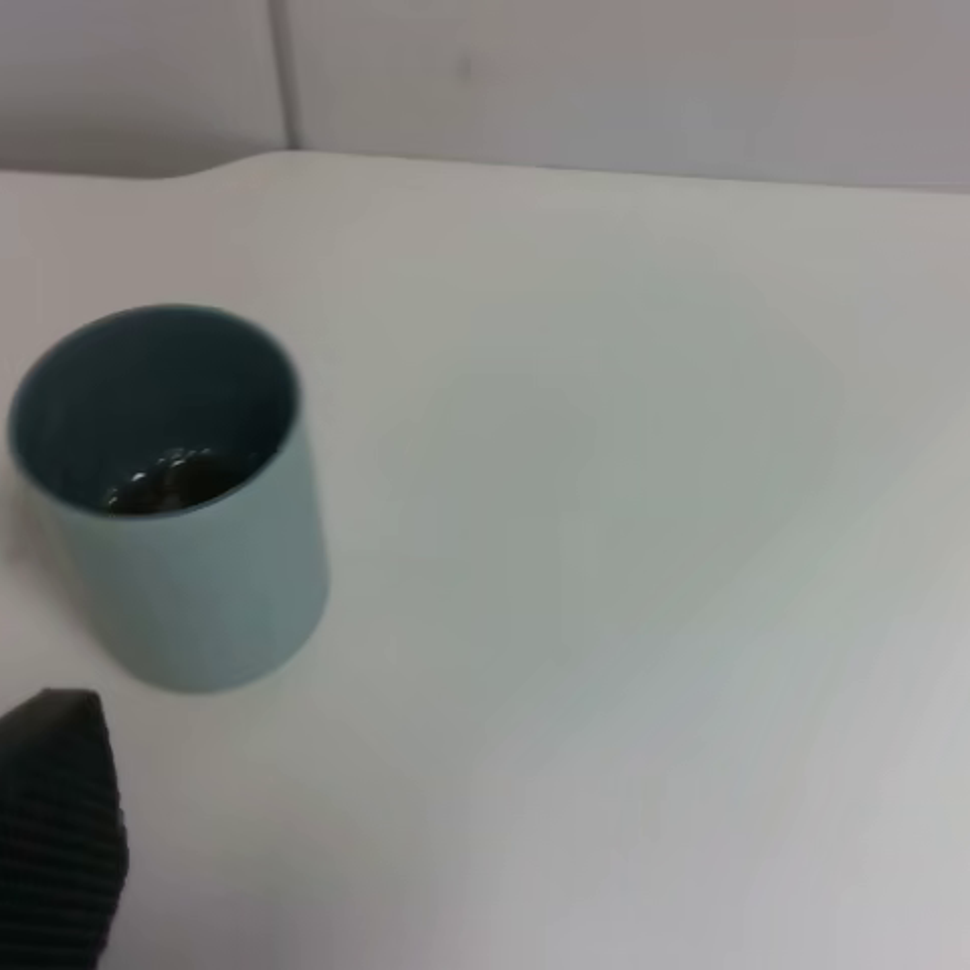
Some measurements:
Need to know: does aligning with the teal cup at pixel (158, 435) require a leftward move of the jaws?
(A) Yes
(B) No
A
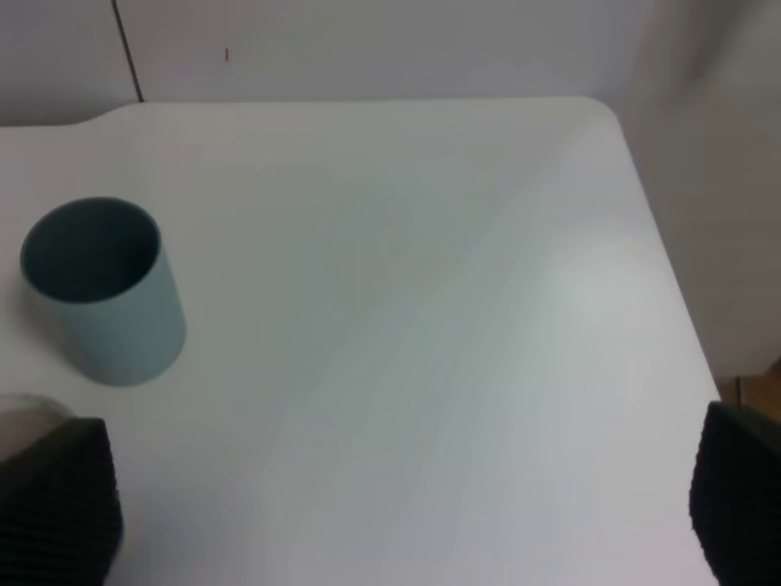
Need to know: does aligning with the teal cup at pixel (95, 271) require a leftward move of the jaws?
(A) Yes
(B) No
A
